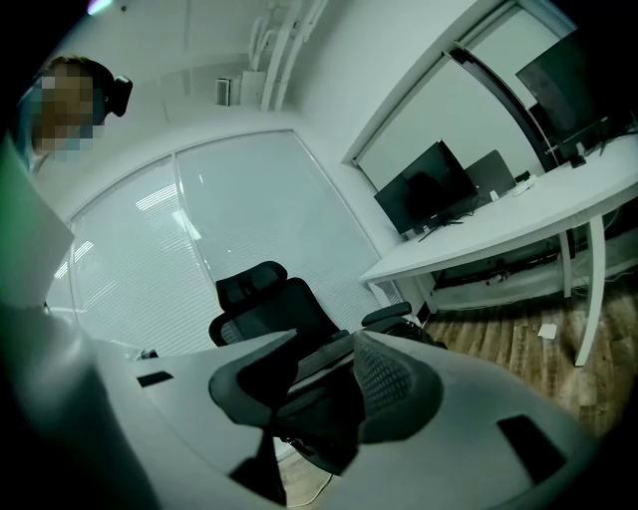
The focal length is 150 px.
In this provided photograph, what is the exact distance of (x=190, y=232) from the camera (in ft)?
2.61

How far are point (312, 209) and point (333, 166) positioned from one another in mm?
645

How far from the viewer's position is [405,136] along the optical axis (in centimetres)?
101.6

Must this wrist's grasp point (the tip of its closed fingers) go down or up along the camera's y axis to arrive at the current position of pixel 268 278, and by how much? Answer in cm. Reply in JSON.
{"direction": "down", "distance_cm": 5.8}

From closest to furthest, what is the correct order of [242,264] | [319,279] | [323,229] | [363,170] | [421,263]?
[421,263] < [242,264] < [319,279] < [323,229] < [363,170]

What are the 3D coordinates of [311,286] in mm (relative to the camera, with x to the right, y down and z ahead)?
(-66, 201, 1022)

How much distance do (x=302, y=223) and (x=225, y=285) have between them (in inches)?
28.28

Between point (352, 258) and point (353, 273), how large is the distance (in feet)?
0.41

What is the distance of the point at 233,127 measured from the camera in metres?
1.14

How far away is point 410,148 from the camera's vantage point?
3.418 ft

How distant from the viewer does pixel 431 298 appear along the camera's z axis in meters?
1.30

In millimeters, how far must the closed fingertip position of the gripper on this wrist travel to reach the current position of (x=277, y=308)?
690

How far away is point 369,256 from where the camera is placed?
4.270ft

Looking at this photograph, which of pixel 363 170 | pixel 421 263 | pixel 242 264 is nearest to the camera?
pixel 421 263

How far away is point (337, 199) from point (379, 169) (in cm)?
58.9

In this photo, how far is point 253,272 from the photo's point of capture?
0.75 meters

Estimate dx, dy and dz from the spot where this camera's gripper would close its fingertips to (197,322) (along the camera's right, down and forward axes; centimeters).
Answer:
(-69.9, 32.0, 57.4)

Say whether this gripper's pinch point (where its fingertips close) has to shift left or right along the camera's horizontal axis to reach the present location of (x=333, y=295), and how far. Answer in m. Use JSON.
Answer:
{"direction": "right", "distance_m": 0.095}

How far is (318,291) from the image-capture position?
1.03 metres

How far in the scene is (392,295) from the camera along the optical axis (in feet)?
4.22

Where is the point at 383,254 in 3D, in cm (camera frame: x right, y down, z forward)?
(57.8, -2.6, 134.5)

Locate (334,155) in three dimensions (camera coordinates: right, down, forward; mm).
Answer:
(151, -1155, 1521)

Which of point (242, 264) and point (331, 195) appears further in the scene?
point (331, 195)

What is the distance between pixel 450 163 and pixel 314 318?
47.19 inches

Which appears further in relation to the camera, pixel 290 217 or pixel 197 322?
pixel 290 217

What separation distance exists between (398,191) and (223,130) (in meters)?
1.73
